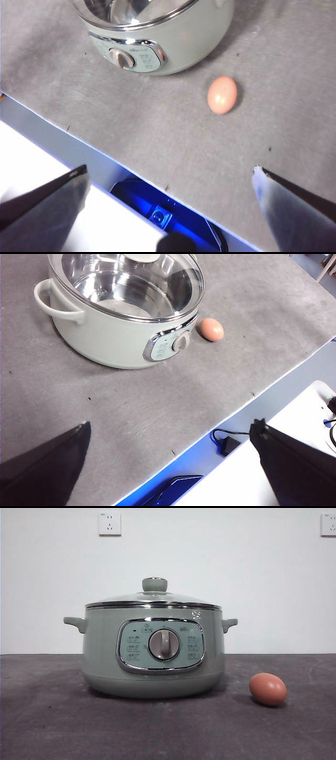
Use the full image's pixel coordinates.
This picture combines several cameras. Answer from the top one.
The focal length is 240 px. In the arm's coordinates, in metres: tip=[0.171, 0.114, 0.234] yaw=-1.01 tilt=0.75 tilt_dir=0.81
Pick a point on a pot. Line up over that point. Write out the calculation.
Pot: at (178, 36)
Where the gripper would land: (204, 196)
Offset right in the picture ~ -0.020 m
Offset up in the picture ~ 0.198 m
Picture right, in the arm's axes = (cos(yaw), sin(yaw)) = (cos(-1.01), sin(-1.01)) = (0.532, -0.847)
Picture up, in the arm's axes = (-sin(yaw), cos(yaw)) = (0.847, 0.532)
Move = offset right * picture right + offset up * picture up = -0.020 * (0.532, -0.847) + 0.198 * (0.847, 0.532) = (0.157, 0.122) m
Goal = tip + move = (0.171, 0.114) + (0.157, 0.122) = (0.328, 0.236) m
Distance to move = sqrt(0.157**2 + 0.122**2) = 0.199 m
Lined up to begin with (within 0.02 m)? 0.199 >= 0.02, so no
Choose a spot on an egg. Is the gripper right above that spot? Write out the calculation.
Egg: at (221, 95)
Where the gripper would land: (204, 196)
Offset right in the picture ~ 0.033 m
Offset up in the picture ~ 0.140 m
Picture right, in the arm's axes = (cos(yaw), sin(yaw)) = (cos(-1.01), sin(-1.01)) = (0.532, -0.847)
Picture up, in the arm's axes = (-sin(yaw), cos(yaw)) = (0.847, 0.532)
Move = offset right * picture right + offset up * picture up = 0.033 * (0.532, -0.847) + 0.140 * (0.847, 0.532) = (0.136, 0.047) m
Goal = tip + move = (0.171, 0.114) + (0.136, 0.047) = (0.307, 0.161) m
Distance to move = sqrt(0.136**2 + 0.047**2) = 0.144 m
Lined up (within 0.02 m)? 0.144 >= 0.02, so no
